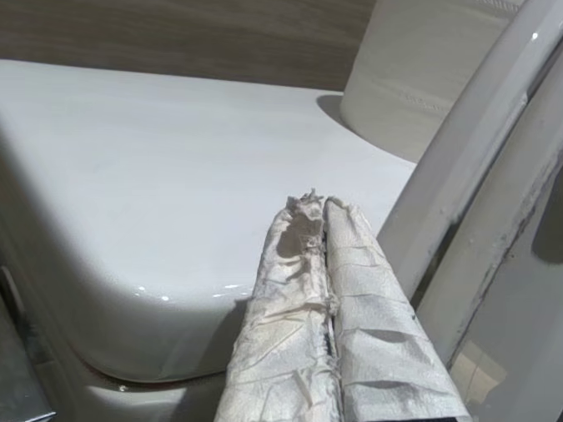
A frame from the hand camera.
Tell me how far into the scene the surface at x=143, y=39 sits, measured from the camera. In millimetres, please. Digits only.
399
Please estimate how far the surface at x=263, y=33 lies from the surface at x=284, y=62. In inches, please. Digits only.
1.5
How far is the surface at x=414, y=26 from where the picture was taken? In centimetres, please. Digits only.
27.7
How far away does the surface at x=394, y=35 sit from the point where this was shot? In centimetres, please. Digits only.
28.2
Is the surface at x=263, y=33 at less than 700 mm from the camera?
Yep
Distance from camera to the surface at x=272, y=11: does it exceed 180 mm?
Yep
